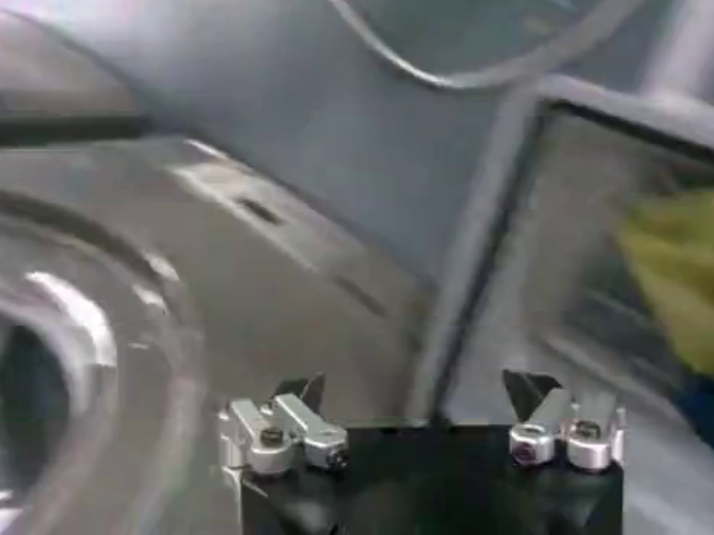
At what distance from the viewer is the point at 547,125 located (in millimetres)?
337

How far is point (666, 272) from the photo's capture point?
51.0cm

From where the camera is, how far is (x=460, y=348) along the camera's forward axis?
0.438 metres

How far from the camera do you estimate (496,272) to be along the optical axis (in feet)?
1.297

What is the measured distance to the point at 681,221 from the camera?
0.504 meters

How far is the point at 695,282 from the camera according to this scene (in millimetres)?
492

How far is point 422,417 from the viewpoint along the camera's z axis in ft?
1.530
